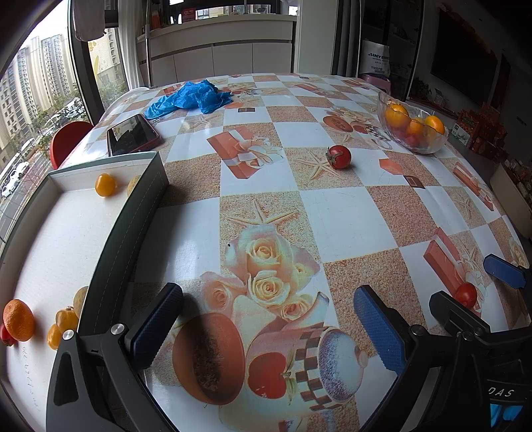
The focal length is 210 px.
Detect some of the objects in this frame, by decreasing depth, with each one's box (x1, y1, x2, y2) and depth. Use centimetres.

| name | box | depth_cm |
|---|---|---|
| black smartphone | [107, 114, 161, 156] | 22.8 |
| red cherry tomato | [404, 135, 419, 147] | 20.6 |
| orange fruit | [385, 104, 410, 129] | 20.1 |
| clear glass bowl | [377, 91, 449, 154] | 19.4 |
| orange fruit | [405, 118, 424, 136] | 18.7 |
| red cherry tomato | [326, 145, 351, 169] | 17.0 |
| orange fruit | [95, 173, 116, 197] | 15.0 |
| red cherry tomato | [248, 352, 287, 399] | 8.5 |

